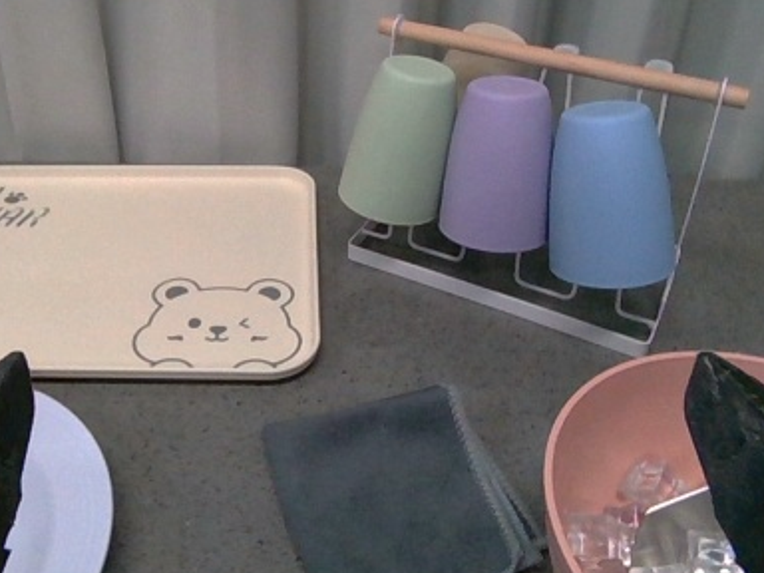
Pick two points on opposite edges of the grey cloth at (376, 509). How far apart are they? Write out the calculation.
True span ≈ 12.1 cm
Edges: (290, 533), (503, 475)
Apparent span = √((503 − 290)² + (533 − 475)²) = 221 px
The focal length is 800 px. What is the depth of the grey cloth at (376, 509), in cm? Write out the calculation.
Distance = focal length × true span / apparent span = 800 × 12.1 / 221 = 43.8 cm
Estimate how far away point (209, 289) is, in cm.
60.6
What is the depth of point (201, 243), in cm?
66.2
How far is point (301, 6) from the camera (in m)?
0.717
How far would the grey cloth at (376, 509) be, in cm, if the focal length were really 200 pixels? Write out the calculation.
Distance = focal length × true span / apparent span = 200 × 12.1 / 221 = 11.0 cm
